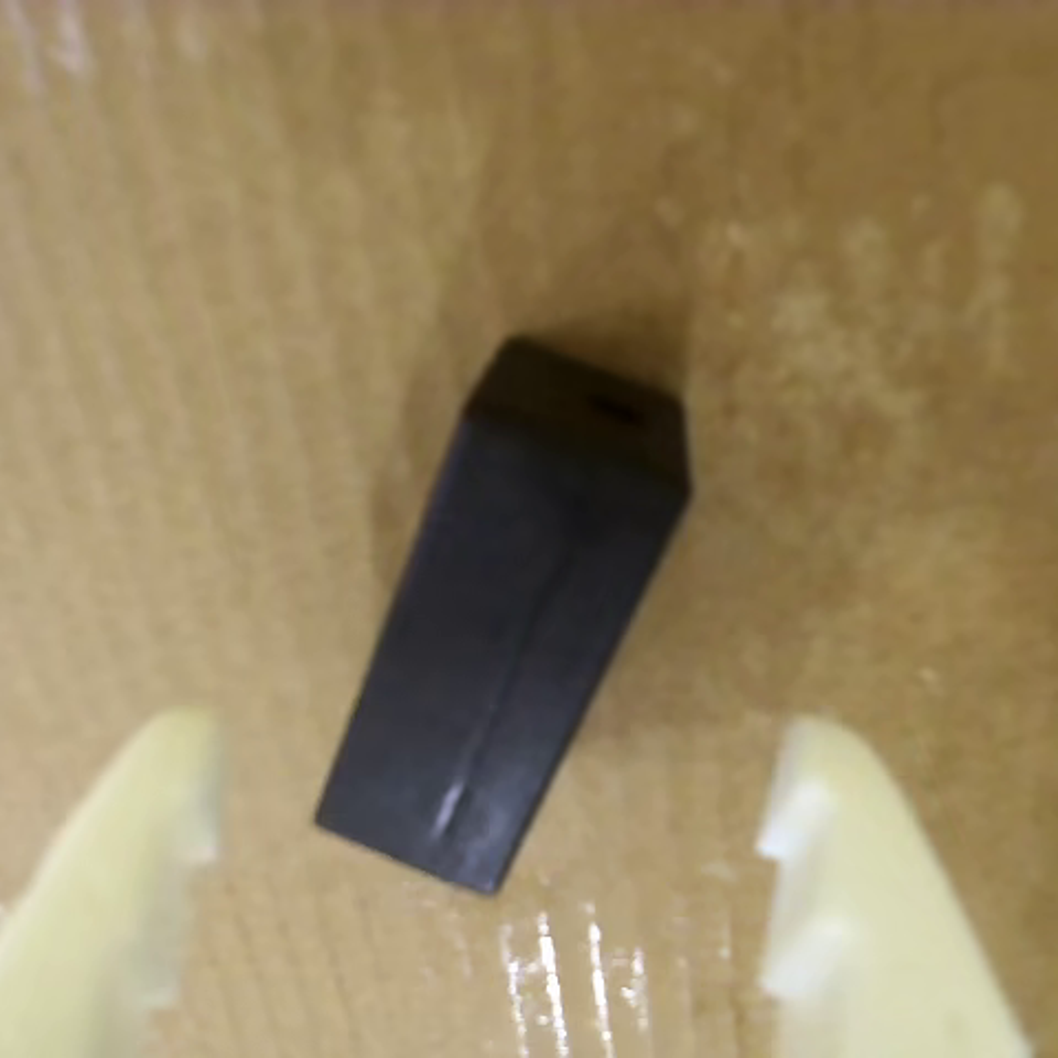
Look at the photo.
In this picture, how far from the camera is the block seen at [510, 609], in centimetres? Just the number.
12.2

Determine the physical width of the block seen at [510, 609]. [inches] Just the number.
0.6

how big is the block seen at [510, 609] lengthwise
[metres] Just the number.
0.037

